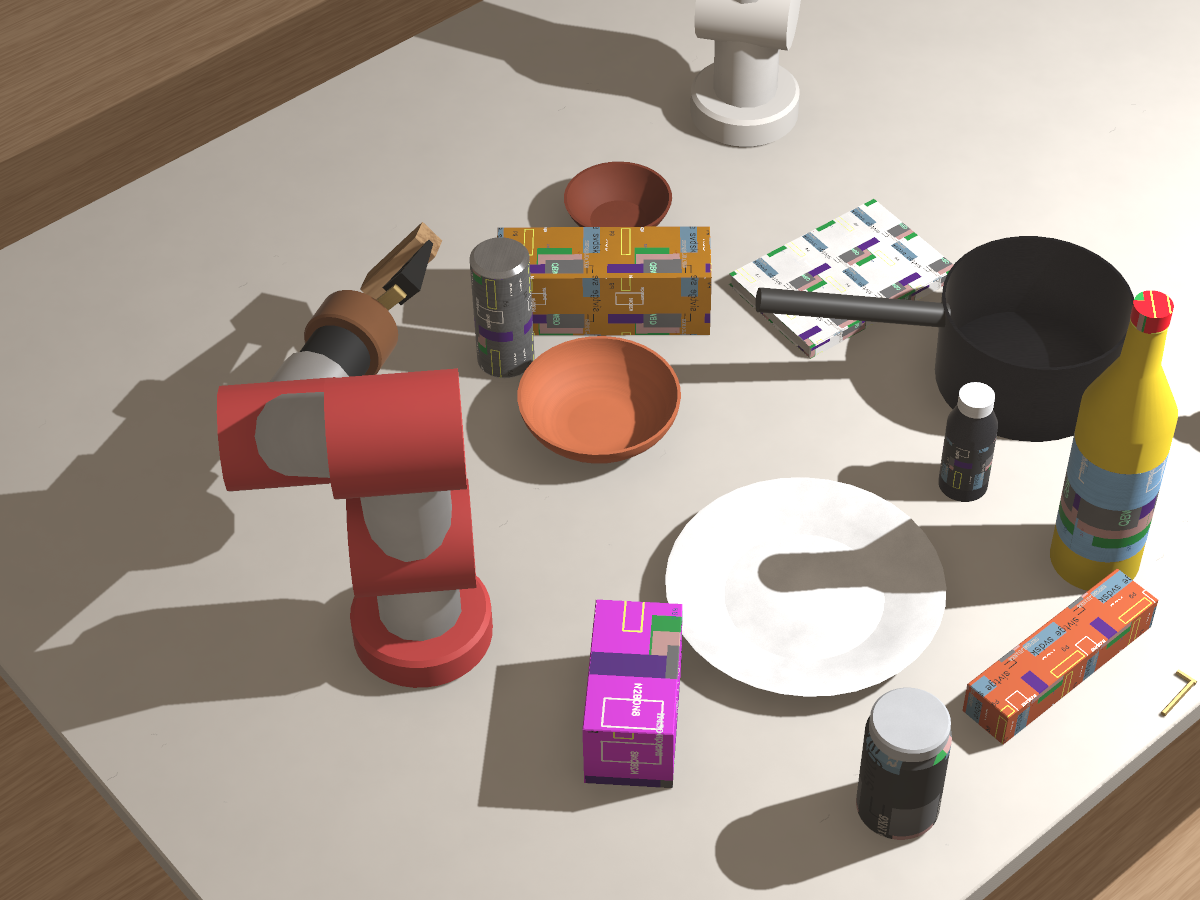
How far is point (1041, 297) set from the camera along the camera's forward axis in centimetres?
211.0

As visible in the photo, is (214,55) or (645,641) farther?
(214,55)

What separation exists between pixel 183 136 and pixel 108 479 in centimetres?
150.6

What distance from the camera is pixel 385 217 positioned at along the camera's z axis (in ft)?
7.328

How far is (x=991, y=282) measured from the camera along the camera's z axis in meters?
2.093

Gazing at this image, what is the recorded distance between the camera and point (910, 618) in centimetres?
187.4

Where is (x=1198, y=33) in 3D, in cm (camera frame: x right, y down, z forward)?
(63.7, -44.3, 241.0)

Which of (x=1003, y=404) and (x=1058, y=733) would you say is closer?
(x=1058, y=733)

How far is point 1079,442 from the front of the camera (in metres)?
1.809

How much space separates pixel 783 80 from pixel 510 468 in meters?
0.564

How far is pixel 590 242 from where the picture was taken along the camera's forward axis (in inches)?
82.45

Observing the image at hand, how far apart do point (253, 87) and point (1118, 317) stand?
5.951 ft

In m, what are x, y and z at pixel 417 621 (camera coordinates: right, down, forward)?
(-0.147, 0.138, 1.819)

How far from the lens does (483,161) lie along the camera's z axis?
2288mm

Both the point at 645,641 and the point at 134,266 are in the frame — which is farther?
the point at 134,266

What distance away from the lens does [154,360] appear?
2.106 meters

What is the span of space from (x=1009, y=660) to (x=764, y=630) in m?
0.203
